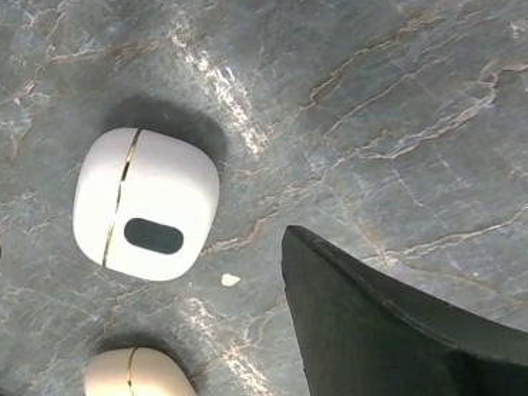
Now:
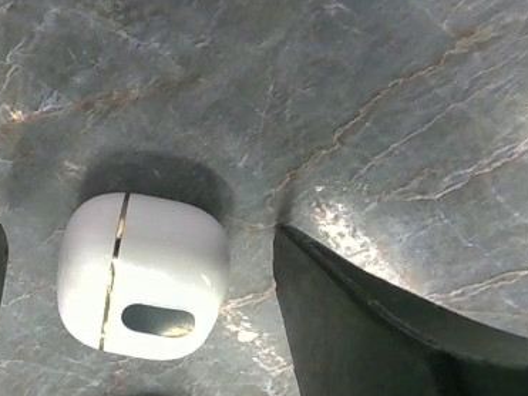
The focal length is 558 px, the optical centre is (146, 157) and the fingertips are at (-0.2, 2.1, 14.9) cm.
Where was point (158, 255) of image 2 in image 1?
[159, 190]
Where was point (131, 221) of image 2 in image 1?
[140, 154]
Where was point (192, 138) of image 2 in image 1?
[197, 87]
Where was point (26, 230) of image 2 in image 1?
[53, 160]
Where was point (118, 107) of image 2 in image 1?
[141, 55]
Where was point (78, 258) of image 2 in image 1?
[92, 188]
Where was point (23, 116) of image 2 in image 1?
[64, 57]
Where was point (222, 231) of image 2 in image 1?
[216, 173]
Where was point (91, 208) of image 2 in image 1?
[108, 140]
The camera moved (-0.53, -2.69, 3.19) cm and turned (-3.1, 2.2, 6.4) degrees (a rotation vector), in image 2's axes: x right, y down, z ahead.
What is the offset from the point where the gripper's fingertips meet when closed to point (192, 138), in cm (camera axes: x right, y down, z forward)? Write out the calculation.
In image 1: (197, 87)
Lens distortion: small
Corrected for the turn = (197, 87) rotated by (3.1, -2.2, -6.4) degrees = (166, 52)
Shift in y = 52 − 138 = -86 px
Pixels from centre = 52 − 157 = -105 px
Depth = (focal length × move down − pixels from centre × move ahead) ÷ shift = (558 × (-2.69) − (-105) × 3.19) ÷ (-86) = (-1501.02 − (-334.95)) ÷ (-86) = -1166.07 ÷ (-86) = 13.6 cm
Right of the camera = (x − centre x) × depth ÷ focal length = (192 − 146) × 13.6 ÷ 558 = 1.1 cm
Down from the camera = (y − centre y) × depth ÷ focal length = (138 − 157) × 13.6 ÷ 558 = -0.5 cm
Offset = (right, down, depth) − fingertips = (1.1, -0.5, 13.6) − (-0.2, 2.1, 14.9) = (1.3, -2.6, -1.3) cm
Between the fingers? no
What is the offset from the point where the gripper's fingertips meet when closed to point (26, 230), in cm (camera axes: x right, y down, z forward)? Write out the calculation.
In image 1: (53, 160)
Lens distortion: small
Corrected for the turn = (53, 160) rotated by (3.1, -2.2, -6.4) degrees = (30, 141)
Shift in y = 141 − 230 = -89 px
Pixels from centre = 141 − 157 = -16 px
Depth = (focal length × move down − pixels from centre × move ahead) ÷ shift = (558 × (-2.69) − (-16) × 3.19) ÷ (-89) = (-1501.02 − (-51.04)) ÷ (-89) = -1449.98 ÷ (-89) = 16.3 cm
Right of the camera = (x − centre x) × depth ÷ focal length = (26 − 146) × 16.3 ÷ 558 = -3.5 cm
Down from the camera = (y − centre y) × depth ÷ focal length = (230 − 157) × 16.3 ÷ 558 = 2.1 cm
Offset = (right, down, depth) − fingertips = (-3.5, 2.1, 16.3) − (-0.2, 2.1, 14.9) = (-3.3, 0.0, 1.4) cm
Between the fingers? maybe
